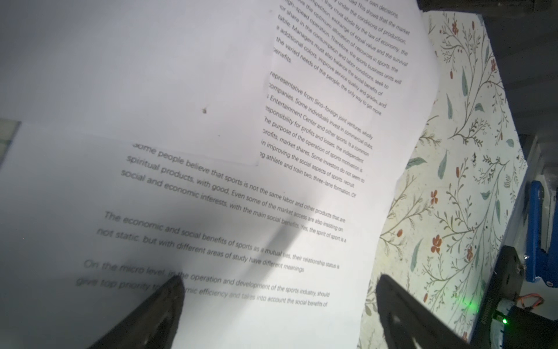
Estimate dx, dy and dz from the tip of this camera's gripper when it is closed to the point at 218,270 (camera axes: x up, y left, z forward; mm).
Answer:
(3, 32, 12)

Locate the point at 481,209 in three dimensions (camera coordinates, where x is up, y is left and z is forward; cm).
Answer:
(-4.2, -25.9, 25.0)

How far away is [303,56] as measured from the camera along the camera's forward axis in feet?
0.424

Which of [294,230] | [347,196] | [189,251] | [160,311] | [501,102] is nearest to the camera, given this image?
[160,311]

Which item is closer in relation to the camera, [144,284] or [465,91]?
[144,284]

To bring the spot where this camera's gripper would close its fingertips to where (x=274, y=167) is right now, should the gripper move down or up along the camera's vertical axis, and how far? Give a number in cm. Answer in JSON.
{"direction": "up", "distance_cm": 5.5}

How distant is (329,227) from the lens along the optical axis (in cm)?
14.0

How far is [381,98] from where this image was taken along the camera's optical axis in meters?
0.163

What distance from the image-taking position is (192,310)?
10.0 centimetres

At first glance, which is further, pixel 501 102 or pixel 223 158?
pixel 501 102

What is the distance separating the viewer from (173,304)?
0.085 m

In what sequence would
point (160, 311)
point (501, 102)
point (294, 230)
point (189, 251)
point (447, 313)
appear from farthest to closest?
1. point (501, 102)
2. point (447, 313)
3. point (294, 230)
4. point (189, 251)
5. point (160, 311)

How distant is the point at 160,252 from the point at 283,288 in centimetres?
7.4

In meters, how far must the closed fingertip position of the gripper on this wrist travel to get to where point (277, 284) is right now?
0.031

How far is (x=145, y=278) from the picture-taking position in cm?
9.1

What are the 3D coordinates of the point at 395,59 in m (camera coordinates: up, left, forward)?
(0.094, -0.102, 0.171)

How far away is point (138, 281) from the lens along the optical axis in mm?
90

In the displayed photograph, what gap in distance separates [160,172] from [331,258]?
120mm

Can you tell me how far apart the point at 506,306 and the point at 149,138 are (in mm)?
417

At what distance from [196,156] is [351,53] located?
0.438 feet

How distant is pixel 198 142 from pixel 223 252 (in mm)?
57

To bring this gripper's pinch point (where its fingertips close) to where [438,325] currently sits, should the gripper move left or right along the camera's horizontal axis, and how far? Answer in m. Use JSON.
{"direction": "right", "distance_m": 0.053}

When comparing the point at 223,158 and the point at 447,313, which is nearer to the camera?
the point at 223,158

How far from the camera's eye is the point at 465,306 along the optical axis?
0.765ft

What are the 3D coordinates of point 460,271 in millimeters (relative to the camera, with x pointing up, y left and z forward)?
(-105, -210, 226)

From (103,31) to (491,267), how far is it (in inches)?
17.37

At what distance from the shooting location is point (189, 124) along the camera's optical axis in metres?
0.099
